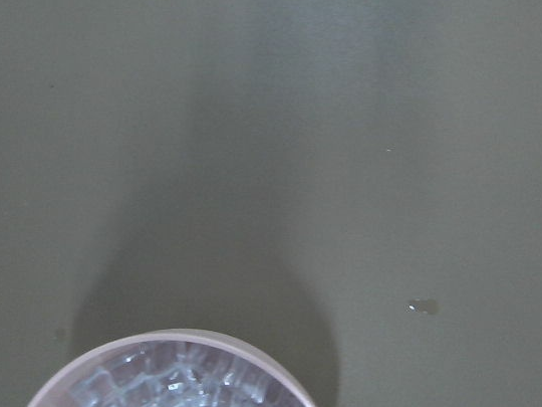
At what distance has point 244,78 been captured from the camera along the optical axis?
34.9cm

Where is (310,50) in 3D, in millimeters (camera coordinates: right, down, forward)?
(30, -114, 346)

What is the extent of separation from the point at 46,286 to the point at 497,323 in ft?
1.121

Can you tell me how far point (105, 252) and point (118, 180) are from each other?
0.057 metres

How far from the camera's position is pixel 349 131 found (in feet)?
1.133

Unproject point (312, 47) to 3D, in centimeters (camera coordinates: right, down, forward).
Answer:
(3.1, -11.6, 34.6)

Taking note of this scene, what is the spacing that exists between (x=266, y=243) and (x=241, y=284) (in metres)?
0.037

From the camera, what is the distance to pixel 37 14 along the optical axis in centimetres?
35.7

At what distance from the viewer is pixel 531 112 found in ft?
1.106

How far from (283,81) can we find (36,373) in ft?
0.969

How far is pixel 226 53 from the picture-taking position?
35.0cm

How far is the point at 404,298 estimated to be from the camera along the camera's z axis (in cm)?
34.5

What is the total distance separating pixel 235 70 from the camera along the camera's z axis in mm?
349

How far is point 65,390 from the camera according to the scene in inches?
11.51

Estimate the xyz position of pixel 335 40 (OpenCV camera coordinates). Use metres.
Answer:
(0.048, -0.121, 0.345)

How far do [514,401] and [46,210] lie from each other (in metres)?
0.380

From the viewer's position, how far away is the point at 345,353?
1.143ft

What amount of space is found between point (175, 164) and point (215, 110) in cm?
5.1
